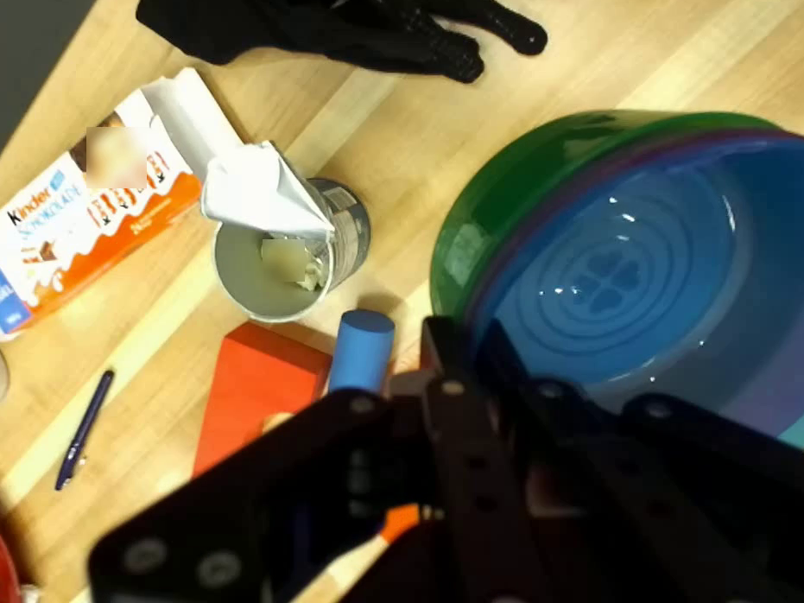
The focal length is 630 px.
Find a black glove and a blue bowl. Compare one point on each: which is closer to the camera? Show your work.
Black glove: at (362, 22), depth ~ 35.9 cm
Blue bowl: at (695, 276), depth ~ 20.8 cm
Depths: 20.8 < 35.9
Closer: blue bowl
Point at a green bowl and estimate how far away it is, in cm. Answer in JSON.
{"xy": [572, 142], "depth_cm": 16.2}
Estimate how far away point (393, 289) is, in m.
0.446
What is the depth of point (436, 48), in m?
0.365
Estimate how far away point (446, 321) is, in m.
0.162
